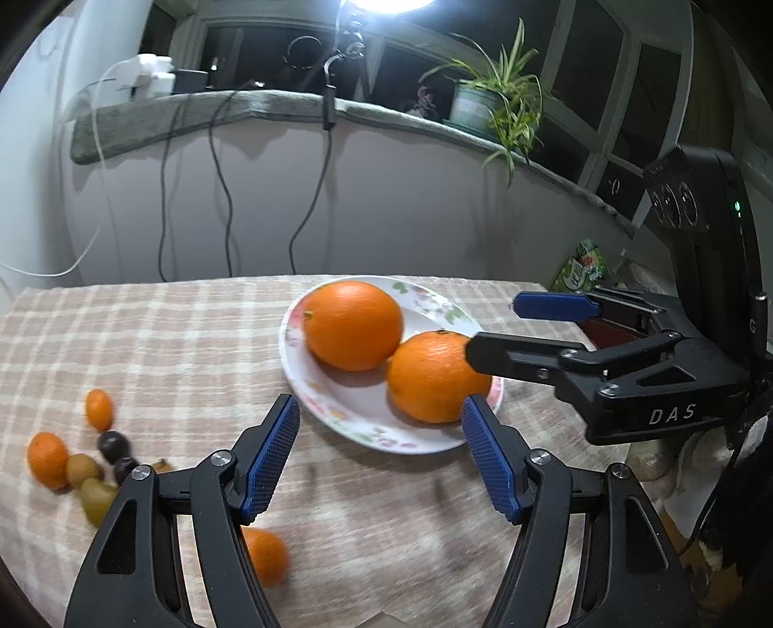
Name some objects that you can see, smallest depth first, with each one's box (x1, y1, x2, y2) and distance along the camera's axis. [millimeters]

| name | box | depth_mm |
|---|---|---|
| small orange fruit | [242, 527, 290, 587] | 97 |
| large orange fruit | [387, 330, 491, 423] | 175 |
| large orange fruit | [303, 281, 403, 371] | 190 |
| white floral plate | [279, 276, 503, 455] | 206 |
| potted spider plant | [419, 19, 543, 186] | 422 |

